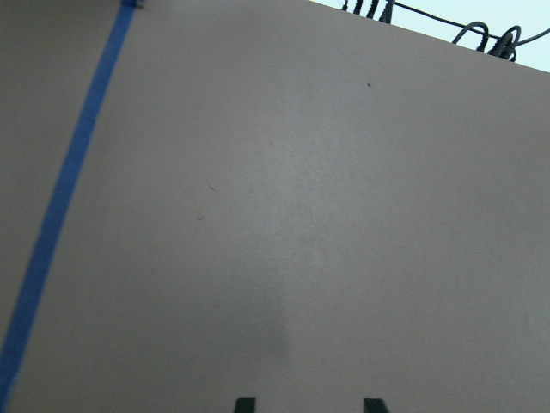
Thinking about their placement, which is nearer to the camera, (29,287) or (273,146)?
(29,287)

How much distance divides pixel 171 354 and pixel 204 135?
5.24 inches

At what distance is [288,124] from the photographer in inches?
10.96

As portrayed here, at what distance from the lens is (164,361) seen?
0.643 ft

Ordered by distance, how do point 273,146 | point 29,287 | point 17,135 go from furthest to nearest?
point 273,146 → point 17,135 → point 29,287

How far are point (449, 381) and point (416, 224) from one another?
0.098 m

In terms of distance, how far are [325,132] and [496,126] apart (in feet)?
0.528

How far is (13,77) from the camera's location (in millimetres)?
237

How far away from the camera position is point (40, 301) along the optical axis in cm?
19.2

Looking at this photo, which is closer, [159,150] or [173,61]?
[159,150]

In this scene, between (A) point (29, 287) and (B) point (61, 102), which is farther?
(B) point (61, 102)

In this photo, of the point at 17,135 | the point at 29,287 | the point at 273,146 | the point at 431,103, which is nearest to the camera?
the point at 29,287

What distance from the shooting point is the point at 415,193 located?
28.3 centimetres

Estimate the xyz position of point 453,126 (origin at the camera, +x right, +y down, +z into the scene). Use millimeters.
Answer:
(144, -63, 322)

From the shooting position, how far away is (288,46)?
31.1 centimetres

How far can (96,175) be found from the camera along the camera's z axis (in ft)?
0.742

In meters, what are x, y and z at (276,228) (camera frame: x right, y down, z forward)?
(0.000, 0.014, 0.243)

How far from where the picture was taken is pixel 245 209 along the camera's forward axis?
0.242m

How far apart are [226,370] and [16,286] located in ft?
0.362

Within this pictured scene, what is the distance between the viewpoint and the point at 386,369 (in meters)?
0.224

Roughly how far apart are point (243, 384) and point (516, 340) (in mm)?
178

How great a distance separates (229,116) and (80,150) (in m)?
0.094

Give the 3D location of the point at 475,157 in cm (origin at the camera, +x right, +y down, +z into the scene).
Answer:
(15.8, -3.8, 31.4)
